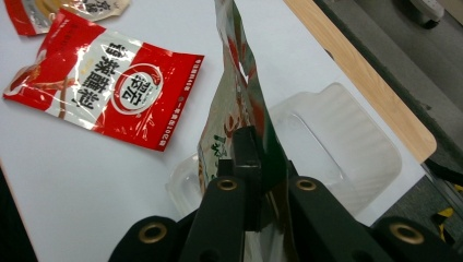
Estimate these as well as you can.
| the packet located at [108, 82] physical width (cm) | 20.6 |
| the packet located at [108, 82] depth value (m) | 0.325 |
